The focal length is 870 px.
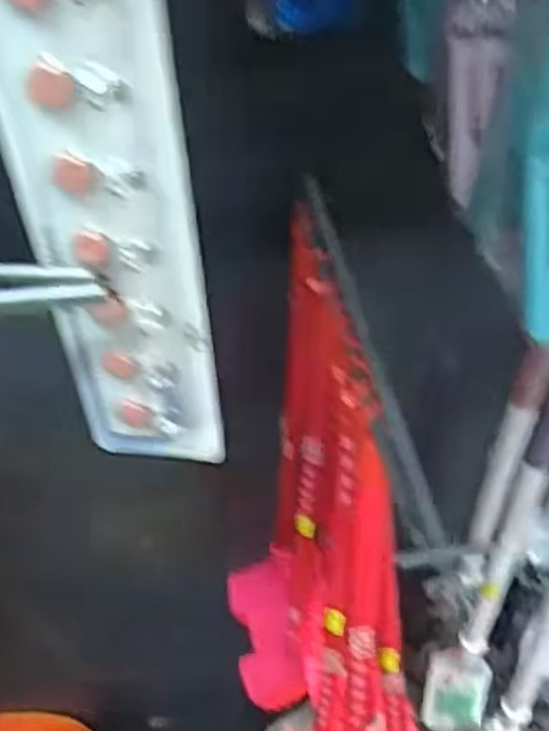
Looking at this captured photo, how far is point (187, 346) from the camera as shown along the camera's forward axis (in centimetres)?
52.8

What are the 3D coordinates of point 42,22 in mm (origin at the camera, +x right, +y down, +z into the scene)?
(-100, -141, 395)

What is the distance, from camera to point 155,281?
1.622 ft

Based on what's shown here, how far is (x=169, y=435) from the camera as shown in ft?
1.86

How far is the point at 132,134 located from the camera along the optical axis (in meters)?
0.43

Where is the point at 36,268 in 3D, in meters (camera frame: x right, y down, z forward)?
(-0.134, -0.050, 0.496)

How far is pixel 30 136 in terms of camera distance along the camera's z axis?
0.44m

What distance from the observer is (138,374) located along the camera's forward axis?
54.7 cm

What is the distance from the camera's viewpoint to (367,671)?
1.804 ft

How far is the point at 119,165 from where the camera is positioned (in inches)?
17.47

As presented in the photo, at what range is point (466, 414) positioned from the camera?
0.98 m

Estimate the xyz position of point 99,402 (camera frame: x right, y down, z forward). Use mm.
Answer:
(-117, 27, 574)
